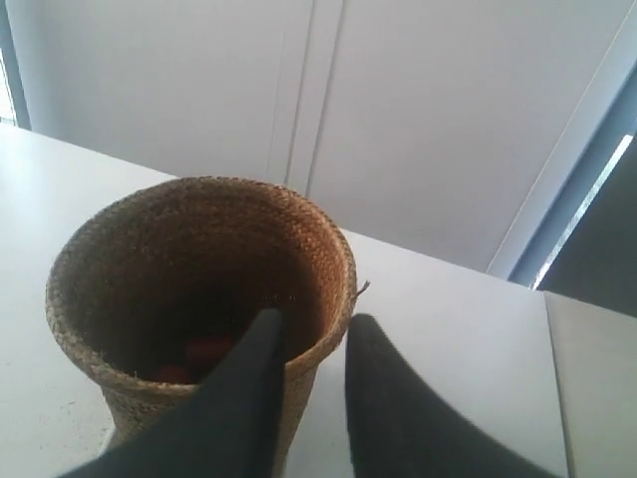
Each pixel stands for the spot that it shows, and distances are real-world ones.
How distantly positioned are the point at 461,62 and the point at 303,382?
790mm

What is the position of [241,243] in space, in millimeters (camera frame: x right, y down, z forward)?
(-88, 29, 569)

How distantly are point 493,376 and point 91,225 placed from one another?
55.3 centimetres

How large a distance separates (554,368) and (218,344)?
48.2 centimetres

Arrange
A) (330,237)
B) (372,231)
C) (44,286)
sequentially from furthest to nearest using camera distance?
1. (372,231)
2. (44,286)
3. (330,237)

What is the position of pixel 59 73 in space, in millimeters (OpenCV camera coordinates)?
(-691, -389, 1328)

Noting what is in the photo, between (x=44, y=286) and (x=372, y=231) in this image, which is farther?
(x=372, y=231)

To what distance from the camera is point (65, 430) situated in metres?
0.538

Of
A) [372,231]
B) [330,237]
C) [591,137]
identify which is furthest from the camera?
[372,231]

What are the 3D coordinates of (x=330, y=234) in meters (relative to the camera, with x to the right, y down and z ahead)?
(0.014, 0.016, 0.485)

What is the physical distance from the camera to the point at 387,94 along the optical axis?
1.070 metres

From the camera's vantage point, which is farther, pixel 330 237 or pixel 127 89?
pixel 127 89

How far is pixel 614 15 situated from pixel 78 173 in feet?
3.268

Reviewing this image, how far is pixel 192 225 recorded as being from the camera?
54.2 centimetres

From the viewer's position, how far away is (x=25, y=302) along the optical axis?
660 millimetres

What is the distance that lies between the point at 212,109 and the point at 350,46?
39.8 centimetres

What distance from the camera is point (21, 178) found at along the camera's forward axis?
0.856 metres

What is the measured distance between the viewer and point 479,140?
42.30 inches

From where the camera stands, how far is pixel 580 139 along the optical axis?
39.73 inches

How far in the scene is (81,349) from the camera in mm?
347

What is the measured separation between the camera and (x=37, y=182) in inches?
33.68

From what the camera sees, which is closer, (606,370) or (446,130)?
(606,370)

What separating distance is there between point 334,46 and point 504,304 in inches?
24.30
